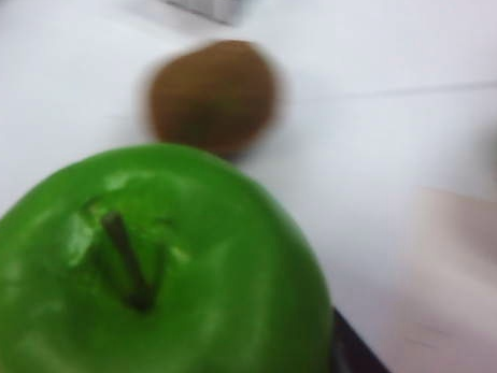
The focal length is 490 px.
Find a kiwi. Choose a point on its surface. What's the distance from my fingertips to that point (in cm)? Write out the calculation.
Where the fingertips would meet: pixel (142, 312), depth ≈ 9.5 cm
Kiwi: pixel (213, 95), depth ≈ 22.5 cm
Forward = object depth - fingertip depth = 22.5 - 9.5 = 13.0 cm
Right of the fingertips ≈ 2.0 cm
Down from the fingertips ≈ -4.8 cm
Total distance = sqrt(forward^2 + right^2 + down^2) = sqrt(13.0^2 + 2.0^2 + (-4.8)^2) = 14.0 cm
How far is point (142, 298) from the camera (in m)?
0.08
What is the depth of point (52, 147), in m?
0.27
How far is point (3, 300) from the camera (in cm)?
8.1
